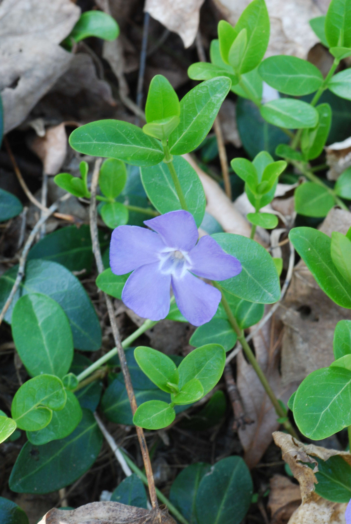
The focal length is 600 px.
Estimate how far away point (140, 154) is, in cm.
12.3
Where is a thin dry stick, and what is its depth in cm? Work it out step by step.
Position in the image: (118, 336)
Opposite edges: (97, 161), (160, 520)
Span in the image = sqrt((160 - 97)^2 + (520 - 161)^2) = 364 px
True span: about 9.0 cm
Depth = focal length * true span / span in the image = 600 * 9.0 / 364 = 14.8 cm
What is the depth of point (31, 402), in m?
0.139
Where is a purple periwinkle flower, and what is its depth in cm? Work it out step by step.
Position in the image: (170, 266)
Opposite edges: (110, 241), (220, 292)
Span in the image = sqrt((220 - 110)^2 + (292 - 241)^2) = 121 px
True span: about 2.5 cm
Depth = focal length * true span / span in the image = 600 * 2.5 / 121 = 12.4 cm
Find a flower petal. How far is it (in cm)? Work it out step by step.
Position in the image: (148, 292)
Opposite edges: (143, 265), (153, 319)
Span in the image = sqrt((153 - 143)^2 + (319 - 265)^2) = 55 px
True span: about 1.2 cm
Depth = focal length * true span / span in the image = 600 * 1.2 / 55 = 13.1 cm
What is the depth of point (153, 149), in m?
0.124
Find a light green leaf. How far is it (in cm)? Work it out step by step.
Position in the image: (42, 335)
Opposite edges: (29, 294), (55, 374)
Span in the image = sqrt((55 - 29)^2 + (374 - 294)^2) = 84 px
True span: about 2.2 cm
Depth = focal length * true span / span in the image = 600 * 2.2 / 84 = 15.7 cm
